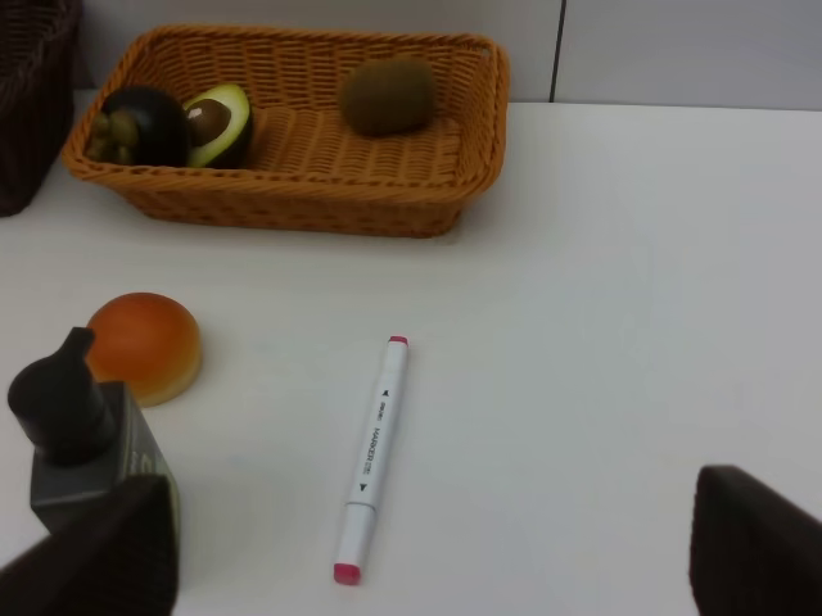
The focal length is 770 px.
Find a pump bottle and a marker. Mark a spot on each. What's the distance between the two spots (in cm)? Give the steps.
Pump bottle: pixel (77, 430), depth ≈ 31.0 cm
Marker: pixel (373, 448), depth ≈ 42.6 cm
Offset in the image plane ≈ 11.6 cm
Depth offset = 42.6 − 31.0 = 11.6 cm
Straight-line distance = √(offset in the image plane² + depth offset²) = √(11.6² + 11.6²) = 16.4 cm
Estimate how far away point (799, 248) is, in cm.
54.0
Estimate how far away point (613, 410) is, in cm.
45.4
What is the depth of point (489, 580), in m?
0.39
